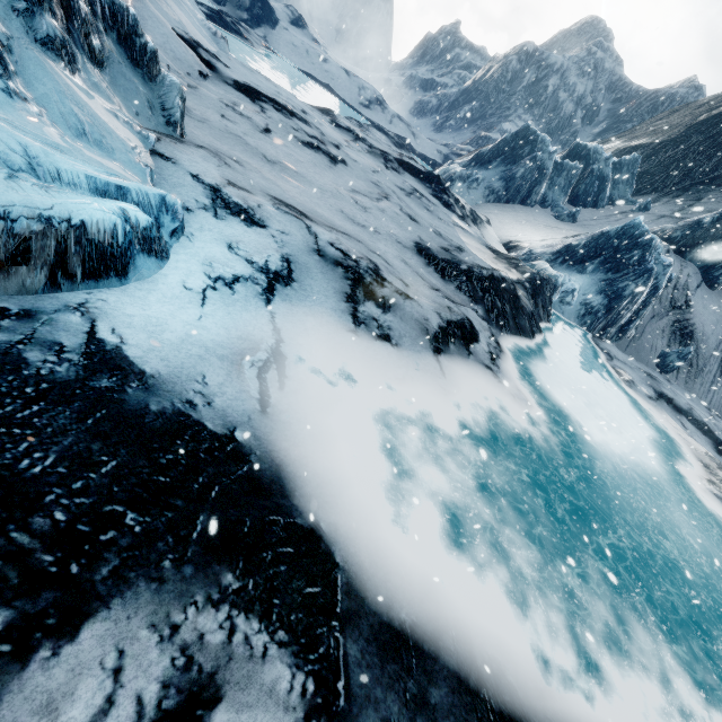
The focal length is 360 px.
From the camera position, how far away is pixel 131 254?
4062 millimetres

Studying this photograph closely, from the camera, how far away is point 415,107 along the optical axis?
69688 mm

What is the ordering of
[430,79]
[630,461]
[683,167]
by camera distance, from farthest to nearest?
[430,79] → [683,167] → [630,461]

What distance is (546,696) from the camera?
3.57 m

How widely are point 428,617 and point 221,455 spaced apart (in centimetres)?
248

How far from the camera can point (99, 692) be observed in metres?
1.70

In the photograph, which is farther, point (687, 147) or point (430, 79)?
point (430, 79)

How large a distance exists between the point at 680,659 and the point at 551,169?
34522 millimetres

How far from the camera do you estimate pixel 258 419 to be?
3885 mm

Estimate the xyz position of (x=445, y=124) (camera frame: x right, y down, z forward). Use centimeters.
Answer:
(1534, -4313, 6588)

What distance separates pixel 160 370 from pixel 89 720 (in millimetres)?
2500

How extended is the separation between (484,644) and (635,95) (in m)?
97.3

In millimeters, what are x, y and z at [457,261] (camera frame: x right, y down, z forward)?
(3175, -3286, 11883)

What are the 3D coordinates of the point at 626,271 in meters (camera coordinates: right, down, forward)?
(15.90, -5.37, 21.61)

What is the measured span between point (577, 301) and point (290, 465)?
70.9 ft

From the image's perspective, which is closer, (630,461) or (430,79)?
(630,461)

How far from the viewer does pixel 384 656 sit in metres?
2.83

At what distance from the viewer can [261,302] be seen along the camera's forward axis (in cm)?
533

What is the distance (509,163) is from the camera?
3077 cm

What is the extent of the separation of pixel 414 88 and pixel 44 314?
299 ft

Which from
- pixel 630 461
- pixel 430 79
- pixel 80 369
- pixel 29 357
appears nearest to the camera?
pixel 29 357

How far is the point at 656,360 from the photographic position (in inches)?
856

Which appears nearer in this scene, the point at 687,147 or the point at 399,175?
the point at 399,175
